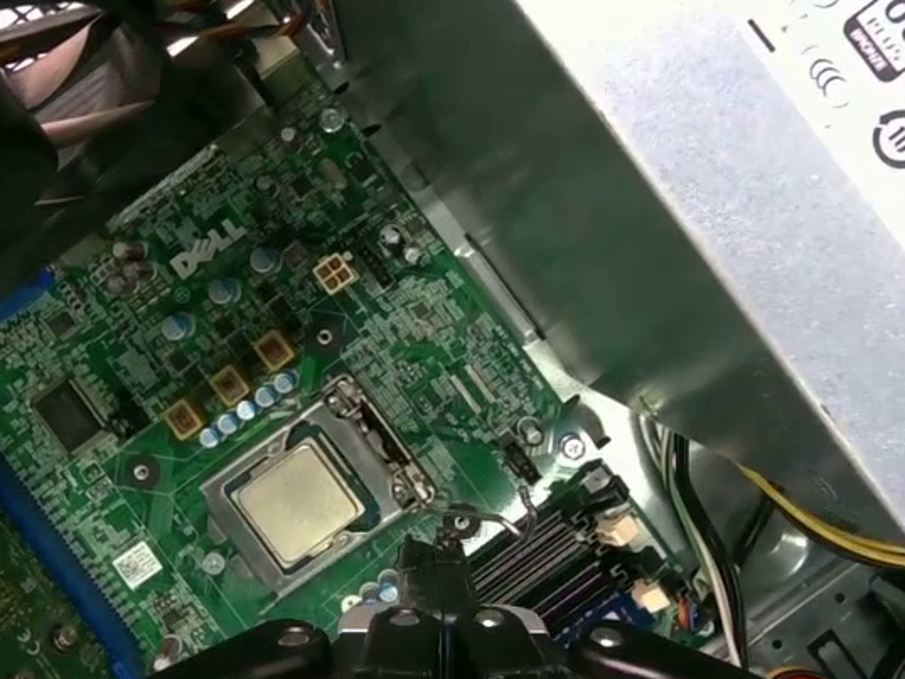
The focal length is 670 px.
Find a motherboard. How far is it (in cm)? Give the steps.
Location: (257, 384)
Endpoints: (49, 573), (460, 265)
Apparent size = sqrt((460 - 49)^2 + (573 - 265)^2) = 514 px
Real size: about 16.3 cm
Distance = focal length * real size / apparent size = 670 * 16.3 / 514 = 21.2 cm
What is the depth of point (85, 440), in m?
0.218
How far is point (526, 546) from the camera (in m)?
0.216
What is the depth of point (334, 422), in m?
0.216
